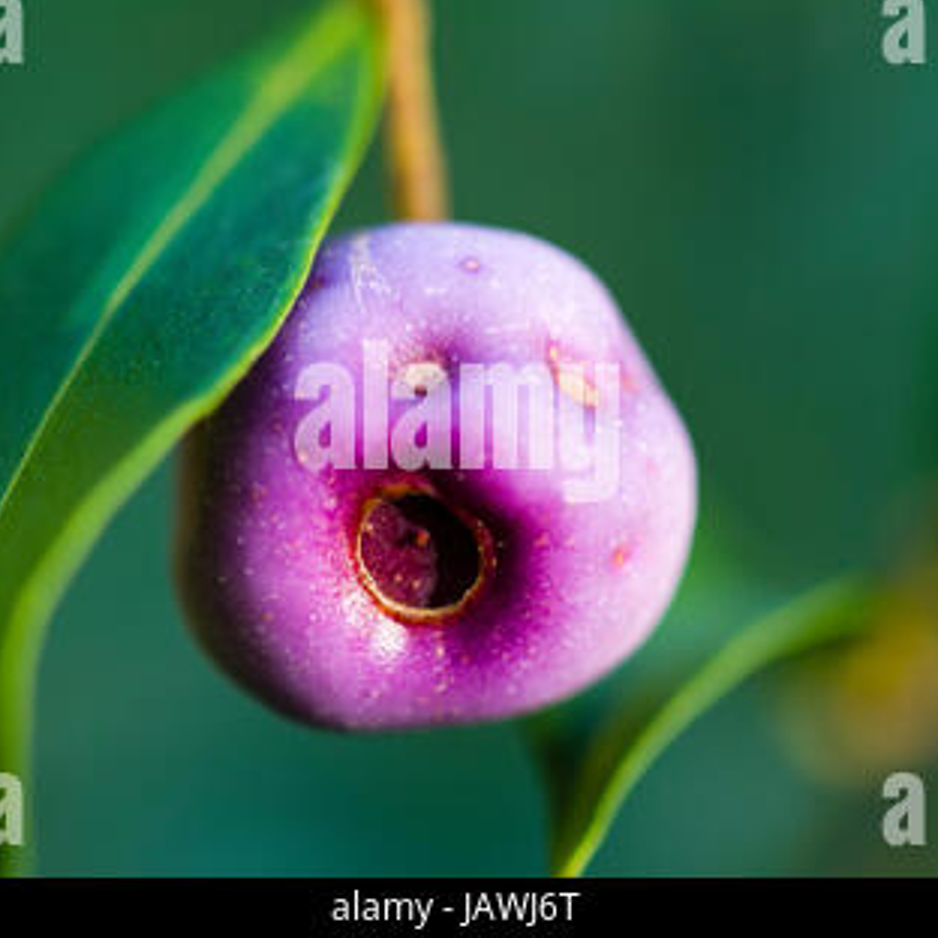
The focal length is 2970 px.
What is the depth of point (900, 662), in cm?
11.3
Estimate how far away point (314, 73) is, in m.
0.092
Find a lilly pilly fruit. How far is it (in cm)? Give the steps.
Position in the image: (437, 488)
Endpoints: (245, 680), (617, 314)
Size in the image = sqrt((617 - 245)^2 + (680 - 314)^2) = 522 px
Physical size ≈ 1.4 cm
Depth = focal length * physical size / size in the image = 2970 * 1.4 / 522 = 8.0 cm
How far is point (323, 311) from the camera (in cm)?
7.7
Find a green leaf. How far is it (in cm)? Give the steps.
Position in the image: (668, 698)
Endpoints: (551, 798), (852, 581)
Size in the image = sqrt((852 - 551)^2 + (798 - 581)^2) = 371 px
Physical size ≈ 1.1 cm
Depth = focal length * physical size / size in the image = 2970 * 1.1 / 371 = 8.8 cm
